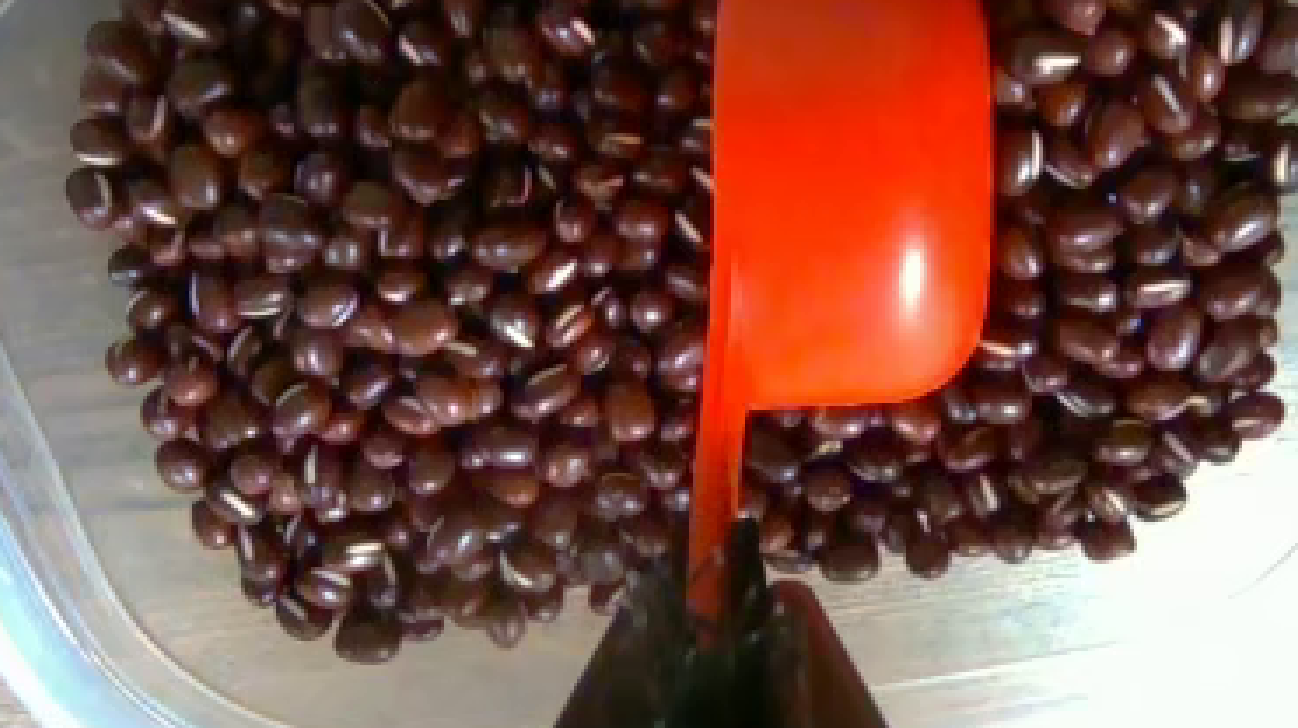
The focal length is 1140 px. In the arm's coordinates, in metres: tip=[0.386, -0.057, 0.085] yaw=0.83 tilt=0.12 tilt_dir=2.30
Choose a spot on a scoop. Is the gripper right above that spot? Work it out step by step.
Scoop: at (848, 40)
Where the gripper would land: (739, 438)
Offset right in the image: about 0.011 m
Offset up in the image: about 0.044 m
Image right, in the arm's axes = (cos(yaw), sin(yaw)) = (cos(0.83), sin(0.83)) = (0.675, 0.738)
Image up, in the arm's axes = (-sin(yaw), cos(yaw)) = (-0.738, 0.675)
Move = offset right * image right + offset up * image up = 0.011 * (0.675, 0.738) + 0.044 * (-0.738, 0.675) = (-0.025, 0.038) m
New position = tip + move = (0.386, -0.057) + (-0.025, 0.038) = (0.361, -0.019) m
Distance to move = sqrt((-0.025)^2 + 0.038^2) = 0.045 m
Lined up (within 0.02 m)? 0.045 >= 0.02, so no
